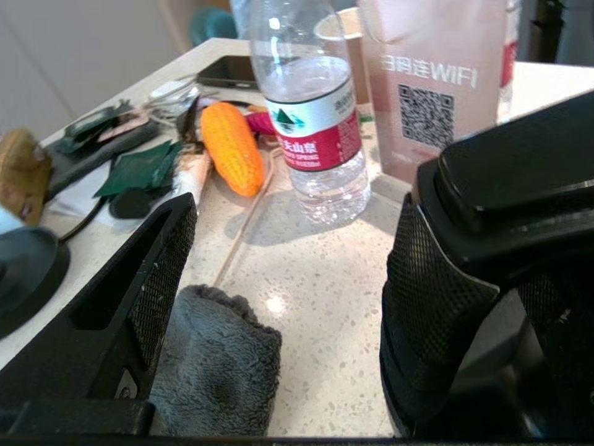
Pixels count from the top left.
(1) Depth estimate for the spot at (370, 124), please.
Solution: approx. 435 millimeters
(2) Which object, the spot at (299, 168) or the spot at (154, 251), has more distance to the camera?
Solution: the spot at (299, 168)
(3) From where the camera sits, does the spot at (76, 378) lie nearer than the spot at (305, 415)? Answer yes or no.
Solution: yes
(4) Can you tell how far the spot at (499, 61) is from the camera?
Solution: approx. 217 millimeters
